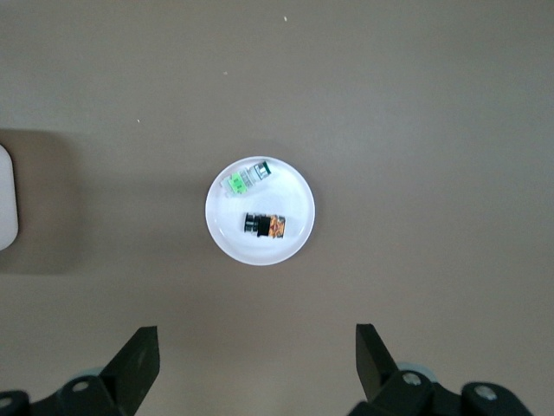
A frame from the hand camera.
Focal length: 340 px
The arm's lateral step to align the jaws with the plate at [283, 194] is 2.3 centimeters to the right.
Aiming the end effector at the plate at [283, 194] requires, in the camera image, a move up.
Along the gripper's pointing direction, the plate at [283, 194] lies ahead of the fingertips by 41.9 centimeters.
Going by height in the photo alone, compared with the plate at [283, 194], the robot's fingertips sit lower.
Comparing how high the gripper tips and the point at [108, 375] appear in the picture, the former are higher.
